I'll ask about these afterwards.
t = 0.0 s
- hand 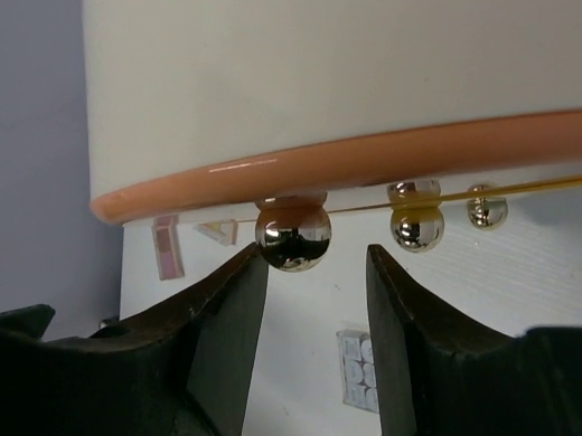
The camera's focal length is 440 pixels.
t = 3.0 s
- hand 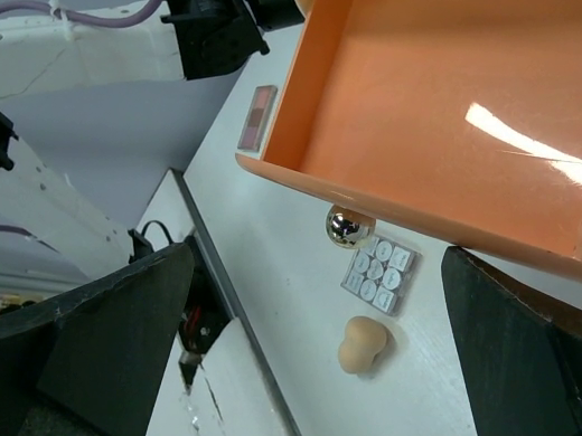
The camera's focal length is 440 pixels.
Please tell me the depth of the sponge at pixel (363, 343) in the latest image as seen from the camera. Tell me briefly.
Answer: It's roughly 386 millimetres from the lens.
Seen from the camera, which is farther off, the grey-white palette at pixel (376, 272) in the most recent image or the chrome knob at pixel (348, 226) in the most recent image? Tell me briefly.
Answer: My answer is the grey-white palette.
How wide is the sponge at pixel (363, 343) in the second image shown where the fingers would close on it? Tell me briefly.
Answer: Looks like 34 millimetres.
